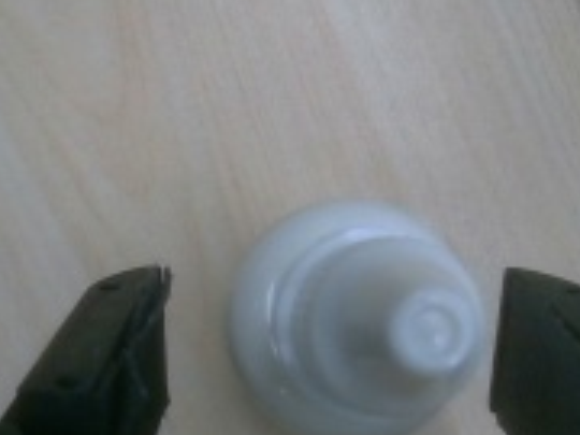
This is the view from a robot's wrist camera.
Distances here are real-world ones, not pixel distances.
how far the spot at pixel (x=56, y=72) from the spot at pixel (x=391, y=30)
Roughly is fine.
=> 65 mm
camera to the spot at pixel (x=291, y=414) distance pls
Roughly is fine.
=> 125 mm
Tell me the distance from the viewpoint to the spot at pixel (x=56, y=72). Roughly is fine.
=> 135 mm
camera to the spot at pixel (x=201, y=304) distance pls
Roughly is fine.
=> 132 mm
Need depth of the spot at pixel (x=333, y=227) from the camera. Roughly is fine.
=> 127 mm
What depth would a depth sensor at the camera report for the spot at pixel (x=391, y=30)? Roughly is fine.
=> 140 mm
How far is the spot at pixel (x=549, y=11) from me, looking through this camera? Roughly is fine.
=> 143 mm
